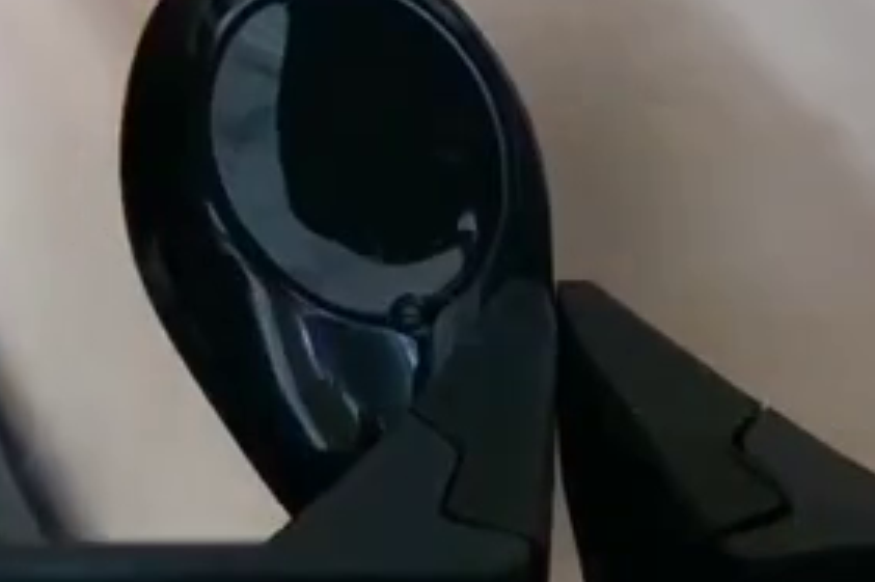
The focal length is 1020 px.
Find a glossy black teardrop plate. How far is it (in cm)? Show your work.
Position in the image: (334, 172)
Edges: (154, 298), (497, 61)
Apparent size = √((497 - 154)² + (298 - 61)²) = 417 px
Real size ≈ 4.6 cm
Depth = focal length · real size / apparent size = 1020 · 4.6 / 417 = 11.3 cm
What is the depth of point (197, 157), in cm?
11.1
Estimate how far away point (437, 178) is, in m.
0.106
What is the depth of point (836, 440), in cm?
10.8
